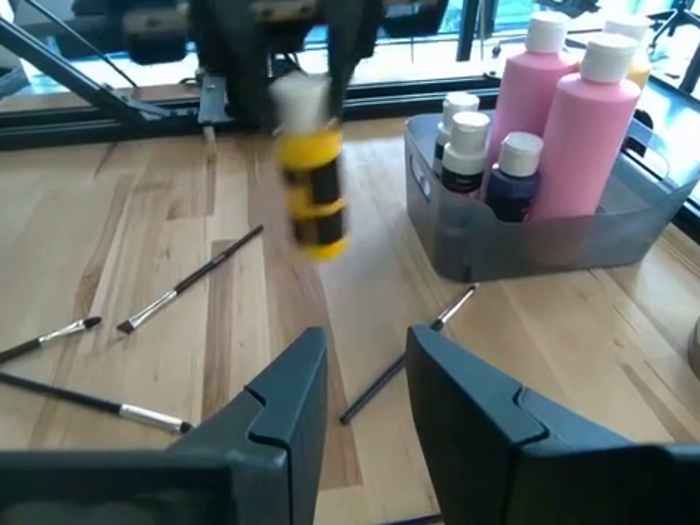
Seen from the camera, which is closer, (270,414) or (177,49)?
(270,414)

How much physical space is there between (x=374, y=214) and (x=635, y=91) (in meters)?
0.220

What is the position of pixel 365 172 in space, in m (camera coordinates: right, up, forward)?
(0.016, 0.094, 0.504)

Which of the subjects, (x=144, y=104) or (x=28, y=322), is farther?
(x=144, y=104)

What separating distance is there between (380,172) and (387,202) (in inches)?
2.18

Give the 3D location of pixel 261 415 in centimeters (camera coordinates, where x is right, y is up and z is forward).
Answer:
(-1.2, -2.1, 6.4)

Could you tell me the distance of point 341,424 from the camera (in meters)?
0.282

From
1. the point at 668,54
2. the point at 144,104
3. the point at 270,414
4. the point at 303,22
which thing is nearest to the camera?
the point at 270,414

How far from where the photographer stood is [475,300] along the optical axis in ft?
1.189

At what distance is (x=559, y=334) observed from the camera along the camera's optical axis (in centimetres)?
33.7

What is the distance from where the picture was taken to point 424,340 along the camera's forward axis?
0.317 feet

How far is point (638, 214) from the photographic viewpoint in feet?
1.153

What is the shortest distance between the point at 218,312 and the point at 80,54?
0.617m

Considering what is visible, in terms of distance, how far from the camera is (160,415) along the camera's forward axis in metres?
0.279

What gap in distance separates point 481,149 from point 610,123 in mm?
80

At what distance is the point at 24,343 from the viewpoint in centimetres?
32.2

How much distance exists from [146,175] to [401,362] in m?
0.348

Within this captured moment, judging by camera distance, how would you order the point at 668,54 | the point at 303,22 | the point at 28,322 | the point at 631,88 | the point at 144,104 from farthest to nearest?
1. the point at 668,54
2. the point at 144,104
3. the point at 28,322
4. the point at 631,88
5. the point at 303,22

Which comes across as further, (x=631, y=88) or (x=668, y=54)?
(x=668, y=54)

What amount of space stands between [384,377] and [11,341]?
26.0 cm

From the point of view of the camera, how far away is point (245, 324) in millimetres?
341

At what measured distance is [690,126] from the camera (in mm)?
2556

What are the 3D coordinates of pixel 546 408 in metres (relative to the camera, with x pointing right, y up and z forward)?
(0.028, -0.021, 0.070)
